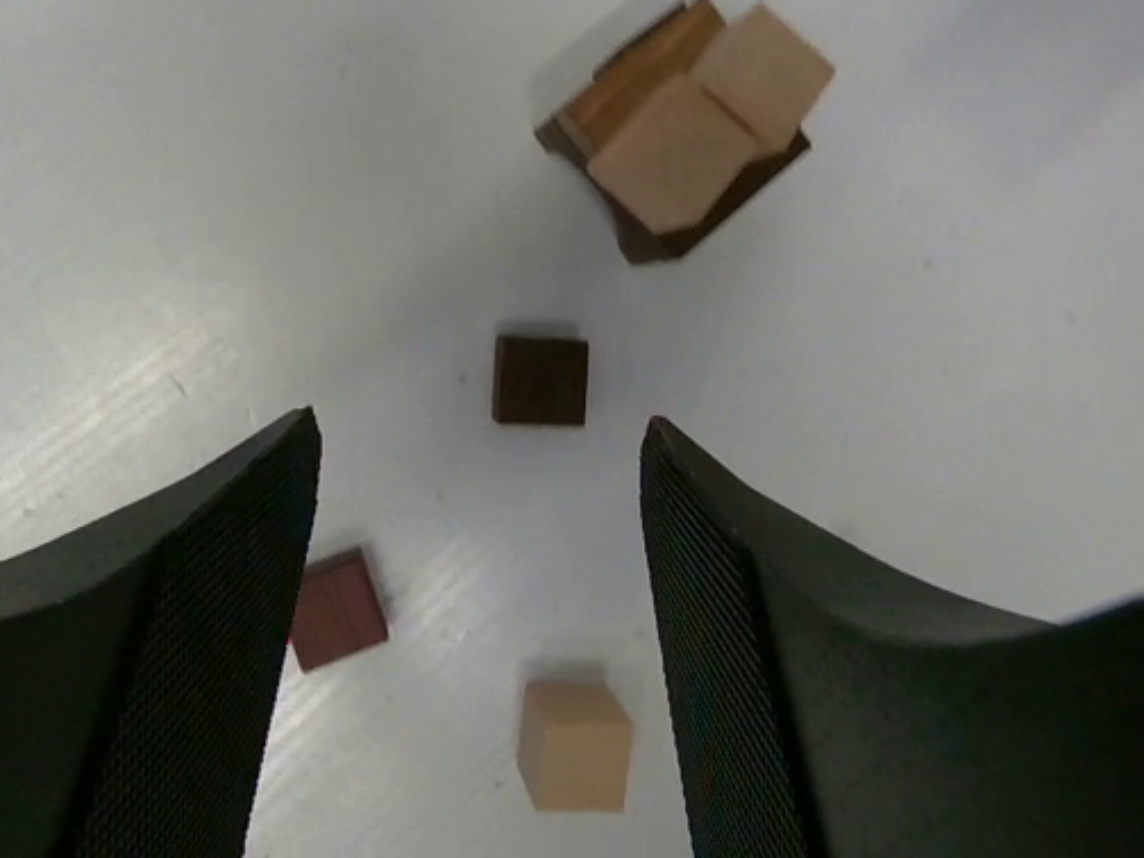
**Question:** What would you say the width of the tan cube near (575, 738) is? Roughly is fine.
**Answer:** My estimate is 0.04 m.

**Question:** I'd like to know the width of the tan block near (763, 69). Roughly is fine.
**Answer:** Looks like 0.03 m.

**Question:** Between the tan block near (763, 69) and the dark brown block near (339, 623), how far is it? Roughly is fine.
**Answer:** I'd say 0.21 m.

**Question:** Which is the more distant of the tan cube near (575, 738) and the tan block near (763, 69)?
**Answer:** Probably the tan cube.

